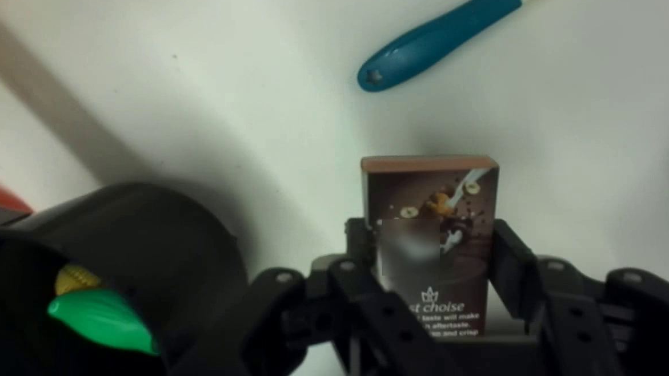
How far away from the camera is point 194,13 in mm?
192

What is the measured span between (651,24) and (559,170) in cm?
6.9

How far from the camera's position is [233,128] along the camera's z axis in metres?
0.21

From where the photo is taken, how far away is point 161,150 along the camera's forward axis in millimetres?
220

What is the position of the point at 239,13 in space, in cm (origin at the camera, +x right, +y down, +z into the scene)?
(-4.2, -7.9, 19.0)

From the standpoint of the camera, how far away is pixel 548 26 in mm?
176

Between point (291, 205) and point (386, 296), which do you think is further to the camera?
point (291, 205)

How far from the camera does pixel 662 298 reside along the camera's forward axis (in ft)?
0.34

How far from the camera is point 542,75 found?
18.3 cm

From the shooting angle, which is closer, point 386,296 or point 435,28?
point 386,296

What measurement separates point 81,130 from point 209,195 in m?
0.07

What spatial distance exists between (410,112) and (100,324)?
0.609 feet

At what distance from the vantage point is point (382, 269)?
155mm

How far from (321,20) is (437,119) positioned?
0.227ft

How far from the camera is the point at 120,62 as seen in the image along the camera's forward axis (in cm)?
20.5

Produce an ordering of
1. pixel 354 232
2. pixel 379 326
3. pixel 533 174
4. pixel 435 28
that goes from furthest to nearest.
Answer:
pixel 533 174 → pixel 435 28 → pixel 354 232 → pixel 379 326

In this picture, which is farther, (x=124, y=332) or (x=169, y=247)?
(x=124, y=332)

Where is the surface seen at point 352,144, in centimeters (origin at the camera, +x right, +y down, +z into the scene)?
(0.9, -2.2, 20.6)

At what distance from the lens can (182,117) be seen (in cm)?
21.2

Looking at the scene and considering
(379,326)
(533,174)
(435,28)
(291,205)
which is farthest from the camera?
(291,205)

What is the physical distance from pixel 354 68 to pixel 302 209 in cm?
7.8

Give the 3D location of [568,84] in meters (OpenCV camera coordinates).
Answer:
(0.103, -0.046, 0.183)

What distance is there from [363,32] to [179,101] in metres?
0.10
